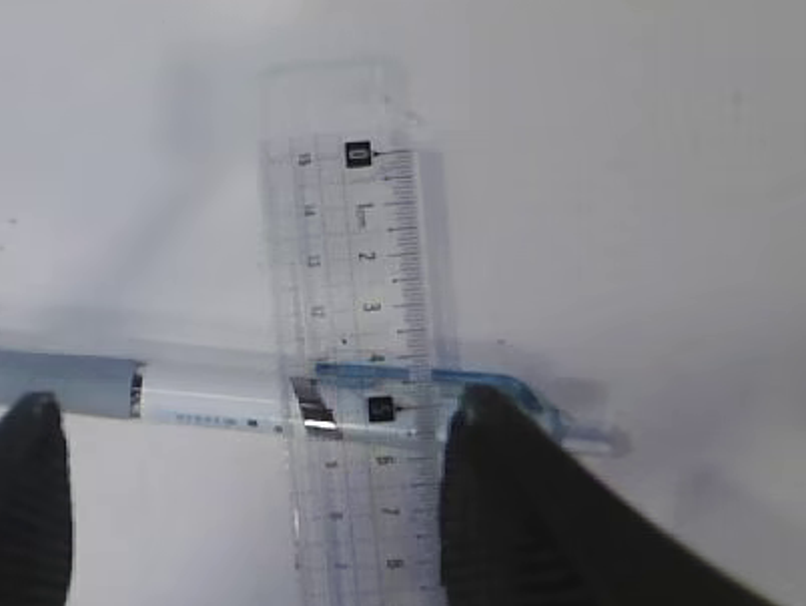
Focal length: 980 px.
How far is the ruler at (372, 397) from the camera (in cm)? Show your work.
True size ≈ 3.0 cm
Edges: (288, 405), (438, 392)
Size in pixels = √((438 − 288)² + (405 − 392)²) = 151 px
Distance = focal length × true size ÷ size in pixels = 980 × 3.0 ÷ 151 = 19.5 cm
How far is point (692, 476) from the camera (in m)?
0.202
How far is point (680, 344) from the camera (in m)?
0.201
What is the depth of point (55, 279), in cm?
20.9
